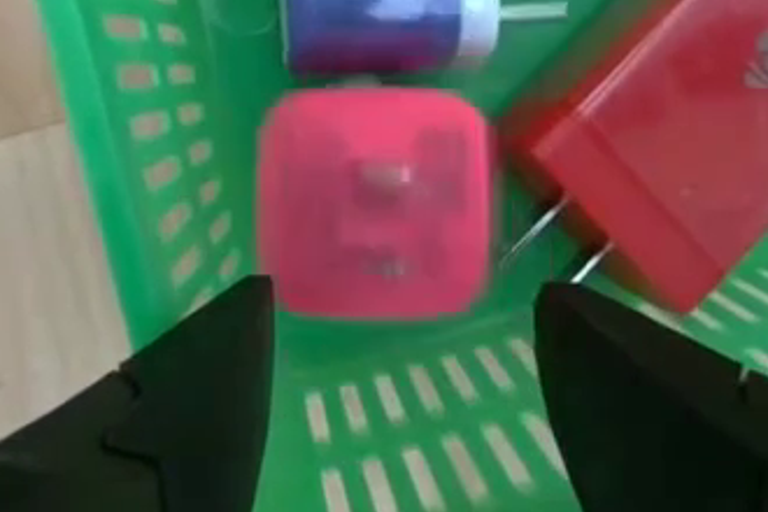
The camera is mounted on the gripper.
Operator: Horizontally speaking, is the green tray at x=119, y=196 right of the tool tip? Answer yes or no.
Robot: No.
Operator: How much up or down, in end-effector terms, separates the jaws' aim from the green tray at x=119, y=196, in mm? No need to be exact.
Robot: Up: 22 mm.
